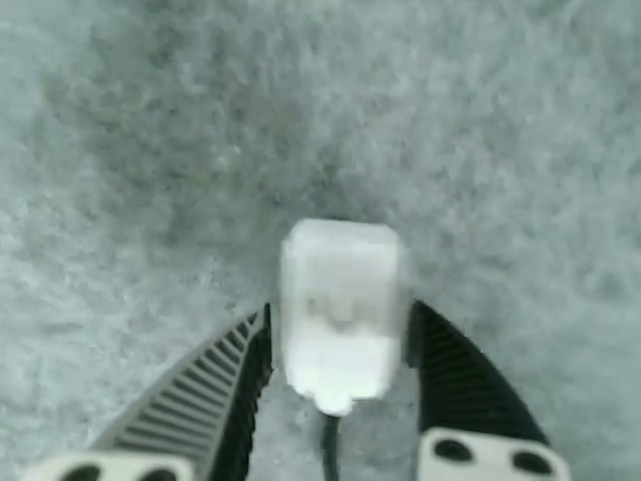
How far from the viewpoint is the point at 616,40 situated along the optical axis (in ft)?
0.377

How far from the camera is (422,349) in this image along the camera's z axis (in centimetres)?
10.5

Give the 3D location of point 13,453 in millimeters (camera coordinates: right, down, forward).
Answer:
(-123, 85, 181)

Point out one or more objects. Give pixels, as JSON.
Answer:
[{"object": "white cord-end block", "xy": [341, 272]}]

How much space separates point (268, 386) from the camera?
158 millimetres

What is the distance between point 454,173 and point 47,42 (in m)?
0.122

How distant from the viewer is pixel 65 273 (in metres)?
0.152

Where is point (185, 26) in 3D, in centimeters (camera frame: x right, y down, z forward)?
(-3.6, -5.9, 12.3)

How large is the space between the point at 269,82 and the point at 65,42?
59mm

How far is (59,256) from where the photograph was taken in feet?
0.493

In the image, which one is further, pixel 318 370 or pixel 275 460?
pixel 275 460

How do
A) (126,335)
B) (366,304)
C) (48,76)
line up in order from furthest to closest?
(126,335) → (48,76) → (366,304)

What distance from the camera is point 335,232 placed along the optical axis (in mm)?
113

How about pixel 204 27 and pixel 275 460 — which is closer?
pixel 204 27

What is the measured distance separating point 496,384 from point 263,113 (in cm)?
9.1

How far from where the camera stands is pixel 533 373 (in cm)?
14.7

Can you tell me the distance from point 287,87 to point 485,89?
54 millimetres

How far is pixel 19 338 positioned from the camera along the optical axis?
163 millimetres
